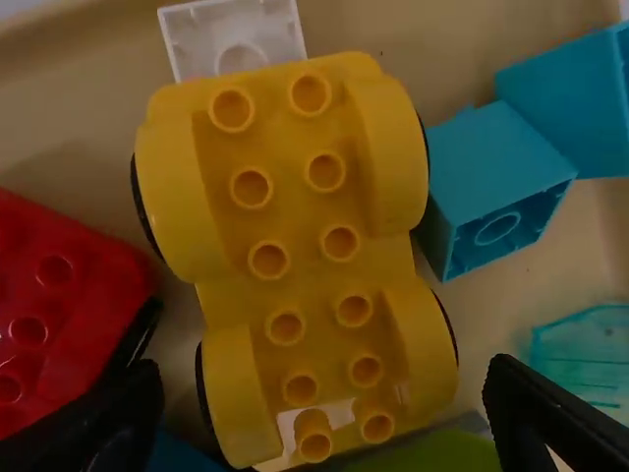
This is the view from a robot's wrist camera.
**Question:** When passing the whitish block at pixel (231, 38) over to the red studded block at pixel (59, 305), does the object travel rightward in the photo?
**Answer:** no

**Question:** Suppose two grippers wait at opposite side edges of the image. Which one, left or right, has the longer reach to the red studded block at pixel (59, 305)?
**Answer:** right

